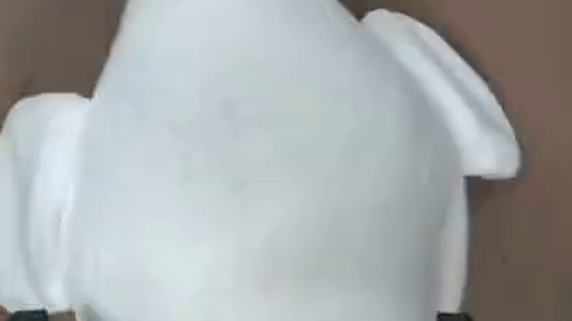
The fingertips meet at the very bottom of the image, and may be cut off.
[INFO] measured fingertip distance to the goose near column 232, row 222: 0.024 m
